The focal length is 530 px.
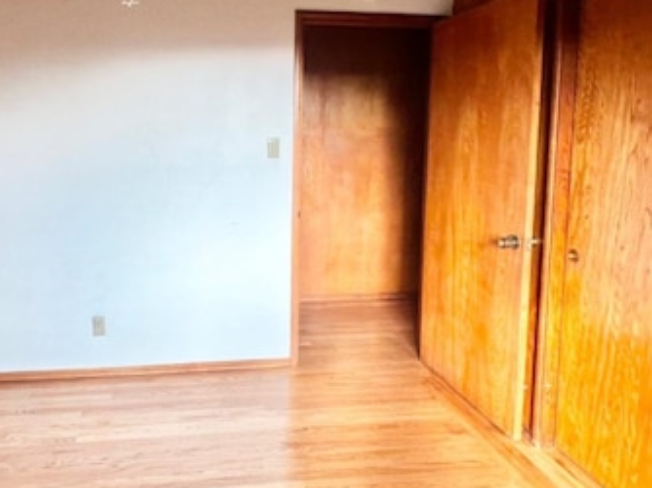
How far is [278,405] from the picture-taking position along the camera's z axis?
8.71 feet

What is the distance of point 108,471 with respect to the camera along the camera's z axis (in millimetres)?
2045

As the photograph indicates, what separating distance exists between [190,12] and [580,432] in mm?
2497

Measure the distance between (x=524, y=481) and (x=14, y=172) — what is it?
2.59m

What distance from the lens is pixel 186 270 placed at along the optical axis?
9.08 ft

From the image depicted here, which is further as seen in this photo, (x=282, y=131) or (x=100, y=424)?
(x=282, y=131)

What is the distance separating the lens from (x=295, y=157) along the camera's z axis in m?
2.81

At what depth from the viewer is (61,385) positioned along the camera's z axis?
2.64 meters

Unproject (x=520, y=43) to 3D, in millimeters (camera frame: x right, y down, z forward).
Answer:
(769, -832, 2215)

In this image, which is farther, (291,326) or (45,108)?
(291,326)

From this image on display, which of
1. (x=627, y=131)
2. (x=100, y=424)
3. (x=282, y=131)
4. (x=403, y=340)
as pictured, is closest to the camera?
(x=627, y=131)

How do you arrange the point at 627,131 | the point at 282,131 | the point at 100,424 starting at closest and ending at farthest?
1. the point at 627,131
2. the point at 100,424
3. the point at 282,131

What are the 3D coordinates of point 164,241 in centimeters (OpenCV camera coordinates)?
(-87, -2, 270)

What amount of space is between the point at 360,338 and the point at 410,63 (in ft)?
6.95

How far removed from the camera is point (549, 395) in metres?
2.46

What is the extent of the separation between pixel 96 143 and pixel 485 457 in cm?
224

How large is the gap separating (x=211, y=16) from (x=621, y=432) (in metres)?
2.43

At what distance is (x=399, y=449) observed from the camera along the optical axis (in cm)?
239

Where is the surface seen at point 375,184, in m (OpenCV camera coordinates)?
(0.35, -0.49, 4.21)

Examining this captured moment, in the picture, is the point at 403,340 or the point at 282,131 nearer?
the point at 282,131

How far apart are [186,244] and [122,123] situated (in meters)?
0.72

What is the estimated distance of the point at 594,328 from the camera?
2.20 meters

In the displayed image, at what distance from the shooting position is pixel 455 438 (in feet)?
8.26
